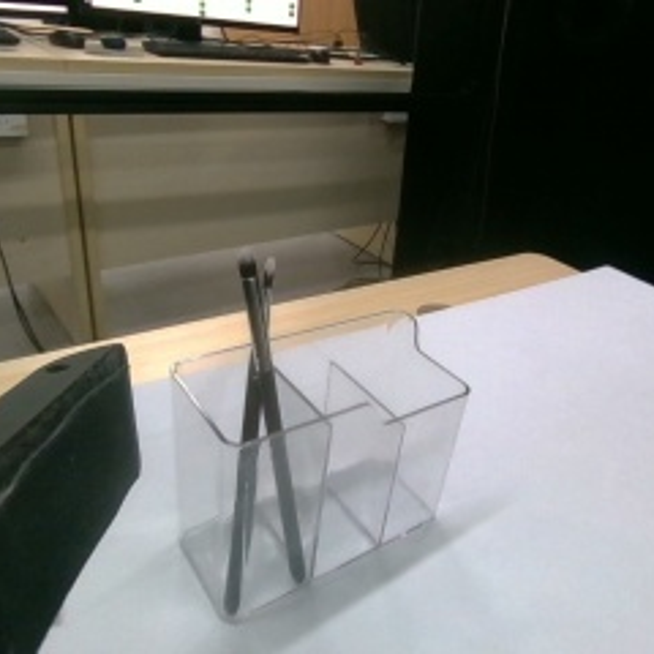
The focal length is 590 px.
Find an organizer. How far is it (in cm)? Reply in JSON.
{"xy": [301, 497], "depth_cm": 24.0}
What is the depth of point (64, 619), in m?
0.248
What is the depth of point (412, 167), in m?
1.455
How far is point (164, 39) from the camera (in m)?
1.602
